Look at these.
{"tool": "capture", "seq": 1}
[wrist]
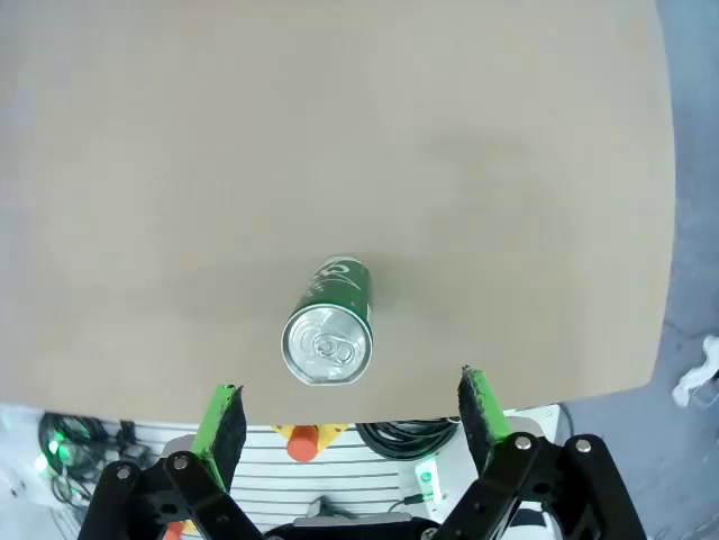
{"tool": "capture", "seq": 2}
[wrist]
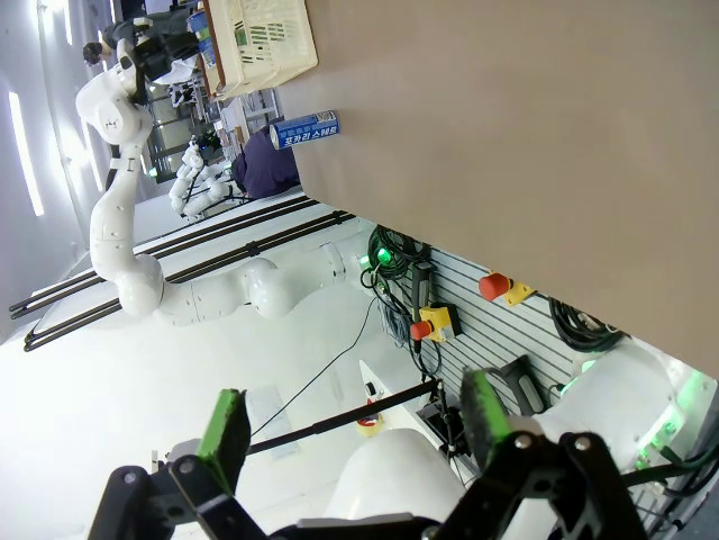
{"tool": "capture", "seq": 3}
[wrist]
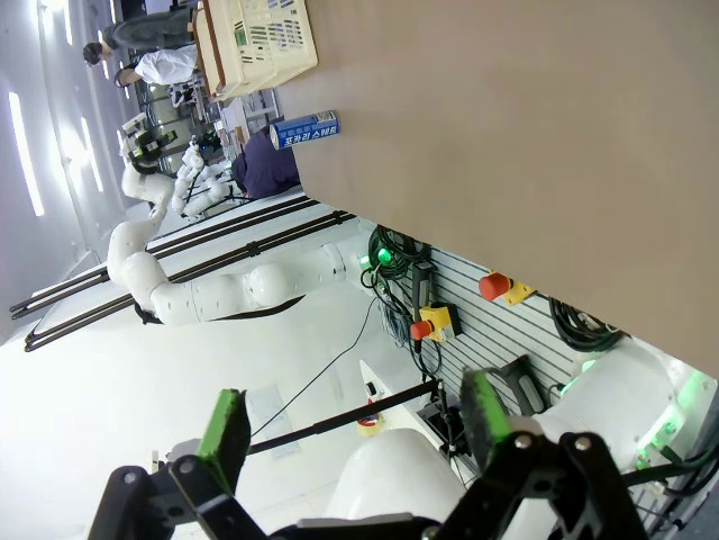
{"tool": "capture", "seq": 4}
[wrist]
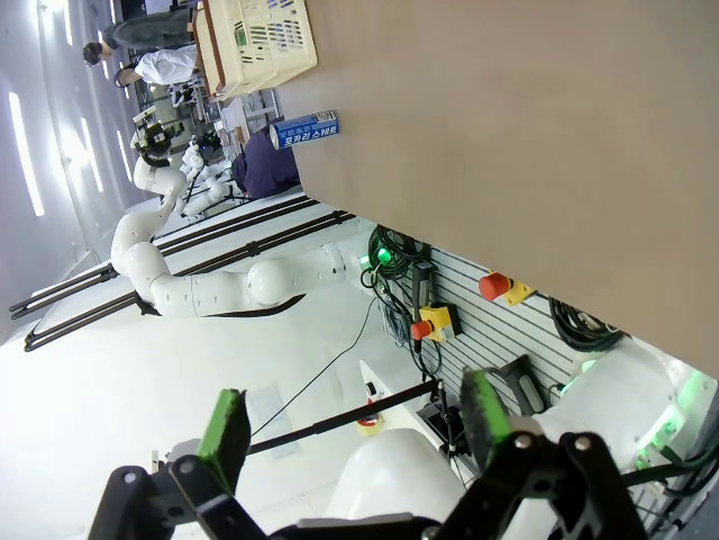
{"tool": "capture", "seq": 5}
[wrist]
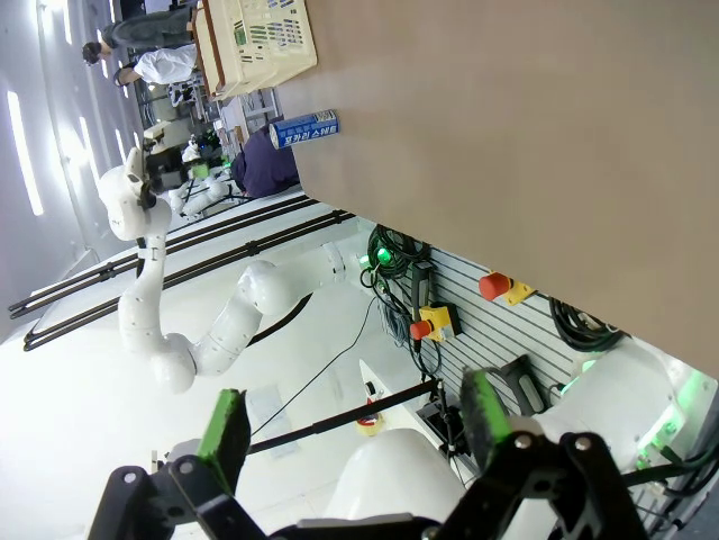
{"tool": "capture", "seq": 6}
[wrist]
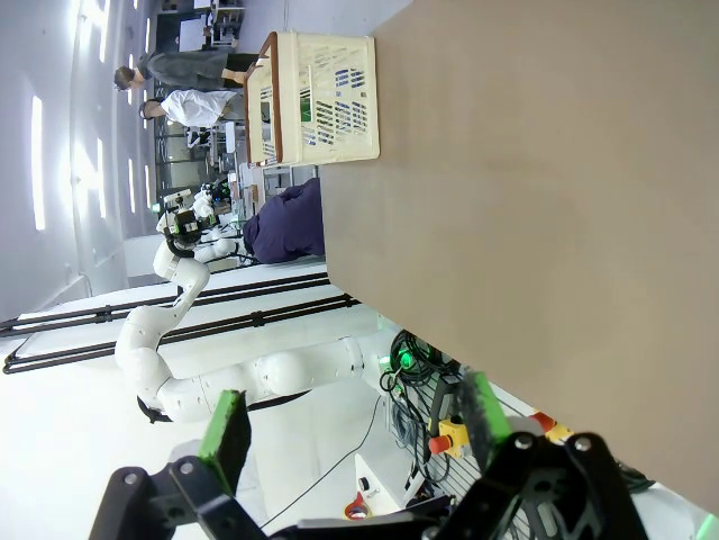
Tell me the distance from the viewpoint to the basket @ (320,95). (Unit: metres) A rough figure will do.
approximately 0.70 m
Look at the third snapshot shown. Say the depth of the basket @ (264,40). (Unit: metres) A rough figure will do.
approximately 0.69 m
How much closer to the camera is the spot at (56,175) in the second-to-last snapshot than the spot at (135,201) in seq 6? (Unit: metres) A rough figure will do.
2.70 m
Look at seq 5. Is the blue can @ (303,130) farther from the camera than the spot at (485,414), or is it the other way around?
the blue can @ (303,130)
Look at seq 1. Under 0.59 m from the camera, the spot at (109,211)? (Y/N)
Y
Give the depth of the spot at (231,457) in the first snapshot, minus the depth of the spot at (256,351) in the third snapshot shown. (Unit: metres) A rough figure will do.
-1.64 m
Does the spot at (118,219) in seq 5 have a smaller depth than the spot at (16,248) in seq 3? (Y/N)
Y
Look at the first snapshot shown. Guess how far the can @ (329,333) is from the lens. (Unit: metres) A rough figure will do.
approximately 0.22 m
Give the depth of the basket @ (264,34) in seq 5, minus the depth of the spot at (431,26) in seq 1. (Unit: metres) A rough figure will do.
0.39 m
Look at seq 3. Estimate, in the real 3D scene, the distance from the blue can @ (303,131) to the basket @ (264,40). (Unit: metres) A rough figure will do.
approximately 0.21 m
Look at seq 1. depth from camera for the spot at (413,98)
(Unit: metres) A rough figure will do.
approximately 0.32 m
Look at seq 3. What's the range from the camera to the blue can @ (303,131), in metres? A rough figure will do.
approximately 0.77 m
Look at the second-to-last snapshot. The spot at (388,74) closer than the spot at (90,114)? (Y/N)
Y
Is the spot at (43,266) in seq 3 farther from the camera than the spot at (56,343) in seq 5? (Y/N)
Y
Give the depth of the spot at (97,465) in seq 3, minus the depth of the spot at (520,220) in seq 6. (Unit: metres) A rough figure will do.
1.00 m
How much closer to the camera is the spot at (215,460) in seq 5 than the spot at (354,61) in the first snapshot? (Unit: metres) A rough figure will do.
0.20 m
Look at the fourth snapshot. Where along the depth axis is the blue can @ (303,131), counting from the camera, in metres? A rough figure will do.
approximately 0.77 m
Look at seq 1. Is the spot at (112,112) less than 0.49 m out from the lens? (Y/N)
Y
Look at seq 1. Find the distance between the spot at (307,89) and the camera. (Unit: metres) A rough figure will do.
approximately 0.32 m
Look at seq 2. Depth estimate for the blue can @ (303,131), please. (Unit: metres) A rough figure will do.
approximately 0.77 m
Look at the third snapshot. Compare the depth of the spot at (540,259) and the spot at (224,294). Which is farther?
the spot at (224,294)
